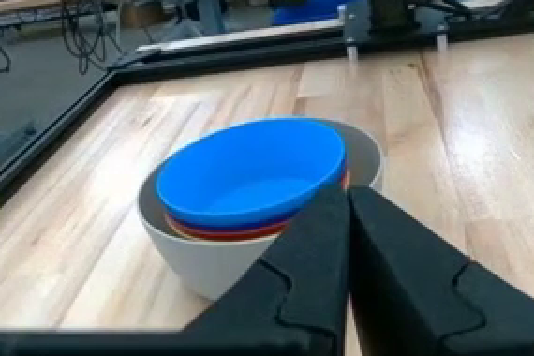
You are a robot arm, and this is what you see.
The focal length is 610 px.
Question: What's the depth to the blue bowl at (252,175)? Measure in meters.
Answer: 0.416

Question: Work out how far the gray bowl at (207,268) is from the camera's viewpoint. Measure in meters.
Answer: 0.342

